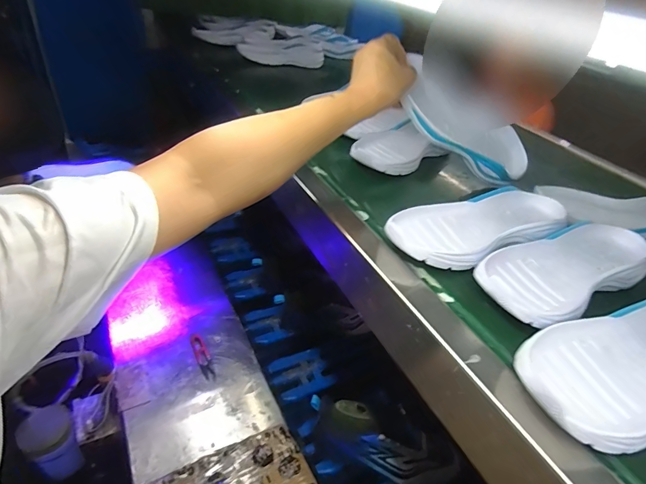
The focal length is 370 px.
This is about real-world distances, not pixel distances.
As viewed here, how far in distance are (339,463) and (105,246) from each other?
0.530m

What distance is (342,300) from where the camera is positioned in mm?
820

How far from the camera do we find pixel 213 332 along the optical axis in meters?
0.746

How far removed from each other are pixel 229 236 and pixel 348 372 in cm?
50.3

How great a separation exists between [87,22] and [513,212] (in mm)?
1408

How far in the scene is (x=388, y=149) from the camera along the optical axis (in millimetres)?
651

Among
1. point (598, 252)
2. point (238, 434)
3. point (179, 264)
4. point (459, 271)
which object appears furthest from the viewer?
point (179, 264)

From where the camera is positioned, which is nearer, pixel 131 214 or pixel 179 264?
pixel 131 214

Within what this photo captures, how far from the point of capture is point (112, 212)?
0.280m

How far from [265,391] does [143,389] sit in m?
0.207

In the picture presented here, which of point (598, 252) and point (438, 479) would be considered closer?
point (598, 252)

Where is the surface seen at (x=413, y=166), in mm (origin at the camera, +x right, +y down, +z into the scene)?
(145, -122, 595)

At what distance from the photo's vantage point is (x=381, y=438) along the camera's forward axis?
0.580m

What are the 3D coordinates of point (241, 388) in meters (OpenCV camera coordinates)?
(-0.145, 0.261, 0.662)

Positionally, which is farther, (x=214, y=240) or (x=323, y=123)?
(x=214, y=240)

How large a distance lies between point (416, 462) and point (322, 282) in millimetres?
396

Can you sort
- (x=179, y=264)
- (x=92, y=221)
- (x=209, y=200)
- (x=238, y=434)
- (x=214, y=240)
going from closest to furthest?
1. (x=92, y=221)
2. (x=209, y=200)
3. (x=238, y=434)
4. (x=179, y=264)
5. (x=214, y=240)

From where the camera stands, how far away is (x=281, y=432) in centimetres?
59.9

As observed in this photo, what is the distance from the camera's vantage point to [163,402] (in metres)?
0.625

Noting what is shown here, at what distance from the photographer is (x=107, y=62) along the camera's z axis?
140.6 cm

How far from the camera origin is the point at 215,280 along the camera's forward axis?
0.886 metres

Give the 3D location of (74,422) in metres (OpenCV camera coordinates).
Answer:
(-0.420, 0.306, 0.627)

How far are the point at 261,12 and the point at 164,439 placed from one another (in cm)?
141.7
